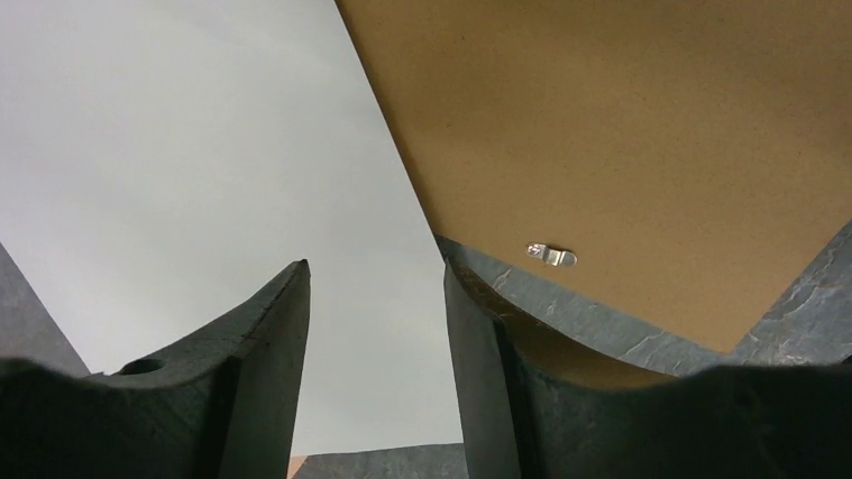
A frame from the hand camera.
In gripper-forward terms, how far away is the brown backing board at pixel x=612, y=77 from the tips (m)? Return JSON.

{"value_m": 0.081}

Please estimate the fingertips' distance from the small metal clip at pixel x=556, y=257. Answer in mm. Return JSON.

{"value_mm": 114}

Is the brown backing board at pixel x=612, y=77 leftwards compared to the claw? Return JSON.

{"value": false}

